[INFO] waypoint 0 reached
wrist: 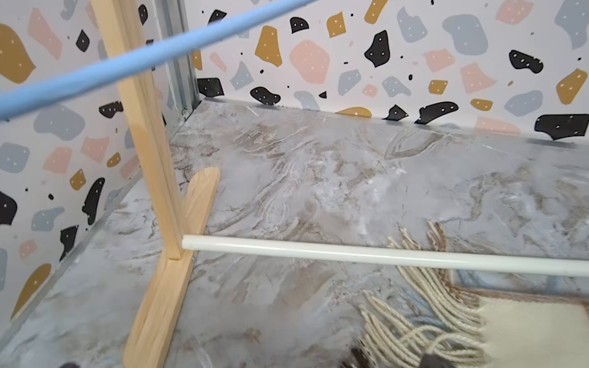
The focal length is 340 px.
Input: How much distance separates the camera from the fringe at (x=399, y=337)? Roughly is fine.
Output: 26 centimeters from the camera.
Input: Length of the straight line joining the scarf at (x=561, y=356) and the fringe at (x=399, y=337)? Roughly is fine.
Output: About 9 centimeters.
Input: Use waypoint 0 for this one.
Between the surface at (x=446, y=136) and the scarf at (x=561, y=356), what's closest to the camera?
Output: The scarf at (x=561, y=356) is closer.
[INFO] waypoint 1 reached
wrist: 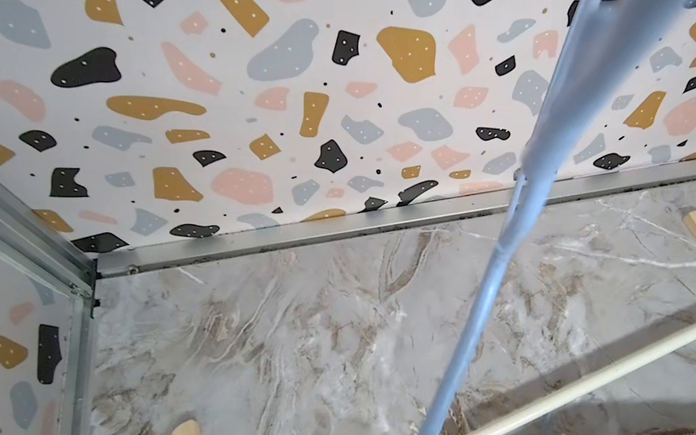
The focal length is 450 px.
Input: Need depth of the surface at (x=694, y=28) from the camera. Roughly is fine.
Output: About 38 centimeters from the camera.
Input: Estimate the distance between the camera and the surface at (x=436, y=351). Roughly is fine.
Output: I'd say 43 centimeters.
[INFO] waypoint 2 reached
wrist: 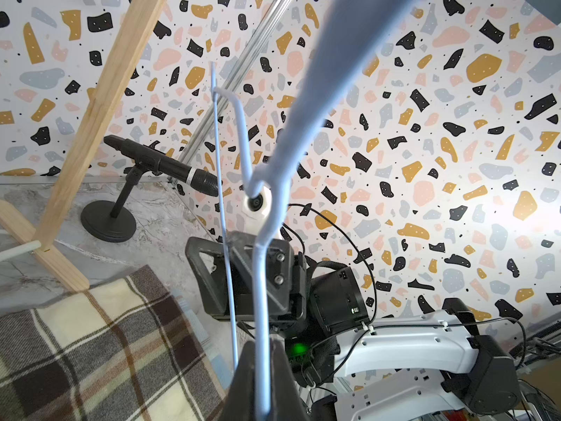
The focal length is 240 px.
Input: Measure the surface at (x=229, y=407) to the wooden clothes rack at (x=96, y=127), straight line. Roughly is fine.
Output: About 37 centimeters.
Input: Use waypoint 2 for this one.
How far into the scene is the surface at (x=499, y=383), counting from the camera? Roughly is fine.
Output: Somewhere near 32 centimeters.
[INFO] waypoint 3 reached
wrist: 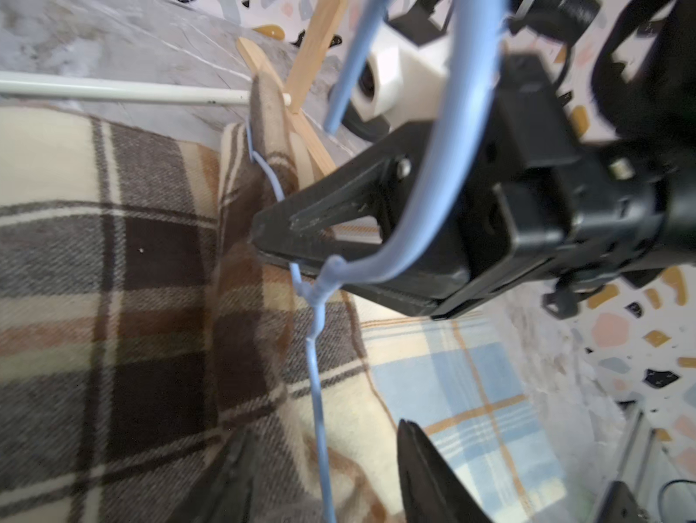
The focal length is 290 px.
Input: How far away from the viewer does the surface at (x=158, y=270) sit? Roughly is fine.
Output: Looks like 17 centimeters.
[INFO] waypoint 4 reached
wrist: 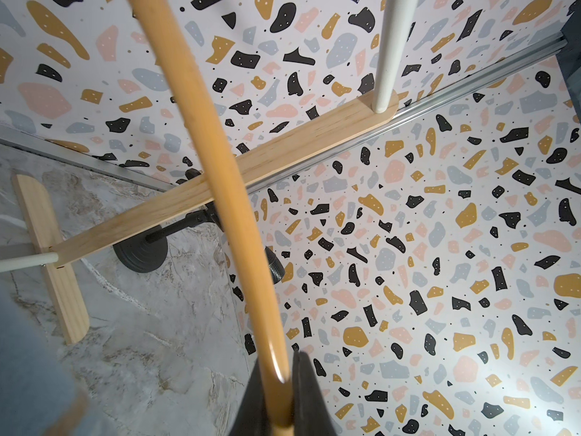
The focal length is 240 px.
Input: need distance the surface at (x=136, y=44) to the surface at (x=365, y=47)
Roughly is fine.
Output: About 35 centimeters apart.
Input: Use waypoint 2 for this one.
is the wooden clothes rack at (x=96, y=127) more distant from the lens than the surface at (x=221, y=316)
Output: yes
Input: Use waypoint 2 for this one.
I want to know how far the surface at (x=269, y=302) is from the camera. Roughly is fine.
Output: Maybe 19 centimeters.
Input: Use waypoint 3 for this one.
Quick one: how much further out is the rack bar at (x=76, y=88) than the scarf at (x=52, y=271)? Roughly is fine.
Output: Roughly 8 centimeters.
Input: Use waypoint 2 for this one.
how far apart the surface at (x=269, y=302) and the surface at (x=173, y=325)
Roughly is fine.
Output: I'd say 34 centimeters.
